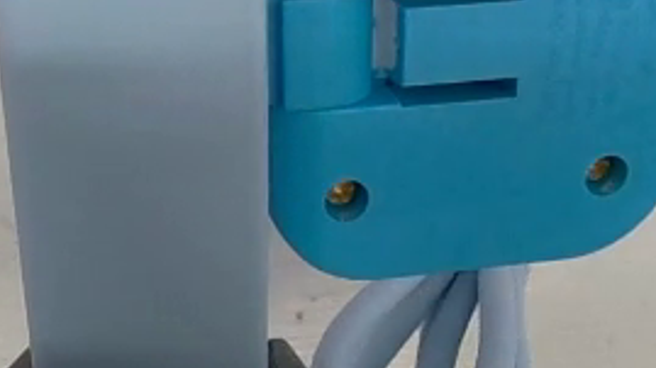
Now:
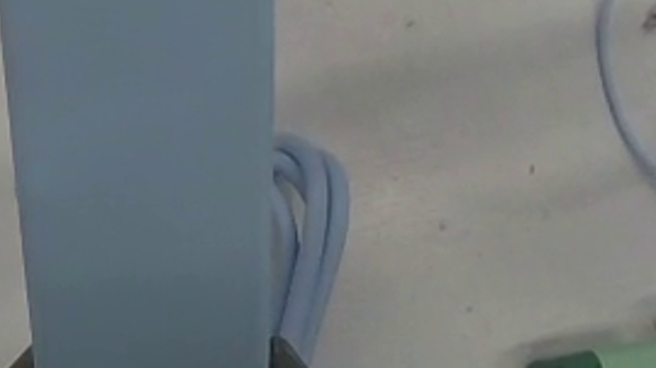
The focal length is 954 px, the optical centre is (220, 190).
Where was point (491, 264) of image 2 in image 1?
out of view
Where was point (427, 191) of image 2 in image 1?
out of view
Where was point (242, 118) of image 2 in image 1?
moved
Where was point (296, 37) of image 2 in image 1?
hidden
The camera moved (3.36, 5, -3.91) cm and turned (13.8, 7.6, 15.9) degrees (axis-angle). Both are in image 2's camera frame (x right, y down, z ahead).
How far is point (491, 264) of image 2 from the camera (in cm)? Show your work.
Same point in image 1: out of view, so can't triangulate
Depth by eye ≈ 34.2 cm
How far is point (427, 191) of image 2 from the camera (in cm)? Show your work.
Same point in image 1: out of view, so can't triangulate
Depth by eye ≈ 34.4 cm
